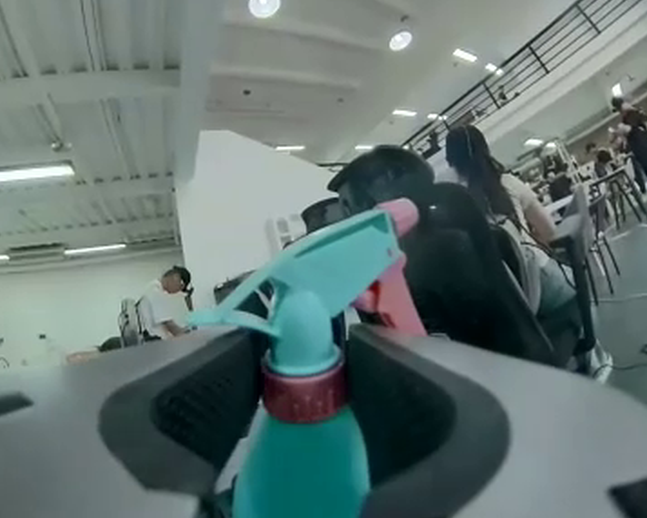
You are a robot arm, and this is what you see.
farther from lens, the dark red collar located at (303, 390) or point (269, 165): point (269, 165)
